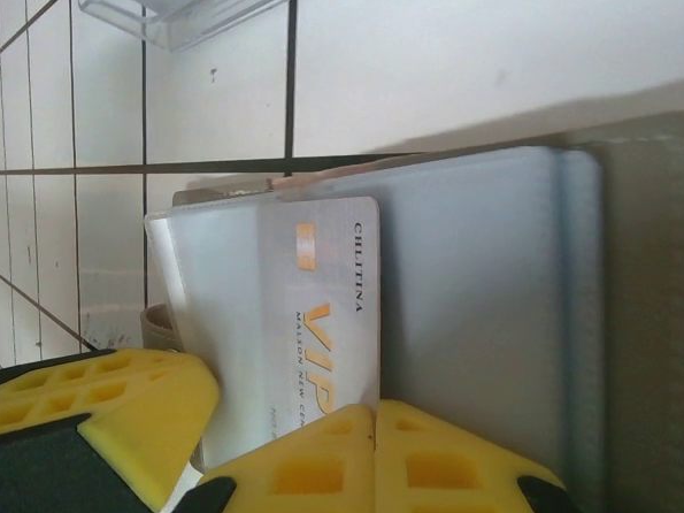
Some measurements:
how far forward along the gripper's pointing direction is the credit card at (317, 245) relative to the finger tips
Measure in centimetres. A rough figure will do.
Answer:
2
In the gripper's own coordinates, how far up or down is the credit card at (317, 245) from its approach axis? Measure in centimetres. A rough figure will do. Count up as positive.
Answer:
3
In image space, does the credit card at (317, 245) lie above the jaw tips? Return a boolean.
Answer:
True
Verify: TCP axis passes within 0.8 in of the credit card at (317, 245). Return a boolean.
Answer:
False
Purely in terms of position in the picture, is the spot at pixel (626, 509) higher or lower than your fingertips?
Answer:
Lower
